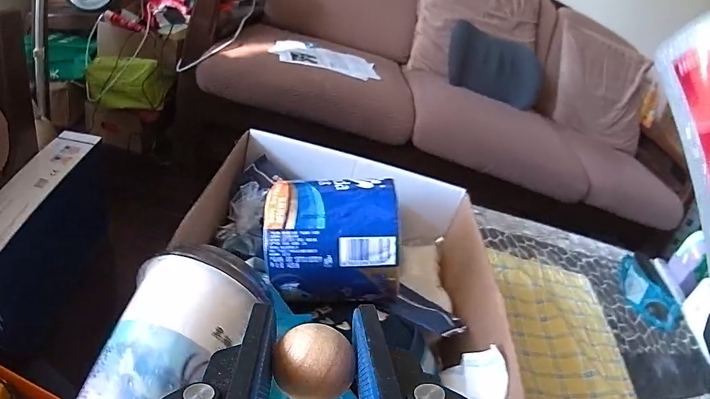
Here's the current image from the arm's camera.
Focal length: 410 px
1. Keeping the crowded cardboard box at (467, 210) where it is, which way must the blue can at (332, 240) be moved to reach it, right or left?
Right.
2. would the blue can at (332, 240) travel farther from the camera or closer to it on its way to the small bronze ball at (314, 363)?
Closer.
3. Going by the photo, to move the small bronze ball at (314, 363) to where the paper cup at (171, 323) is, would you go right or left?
Left.
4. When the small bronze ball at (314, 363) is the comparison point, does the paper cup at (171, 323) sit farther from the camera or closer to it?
Farther.
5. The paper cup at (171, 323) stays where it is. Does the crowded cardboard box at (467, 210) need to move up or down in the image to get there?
Down.
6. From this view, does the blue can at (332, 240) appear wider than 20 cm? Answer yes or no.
No.
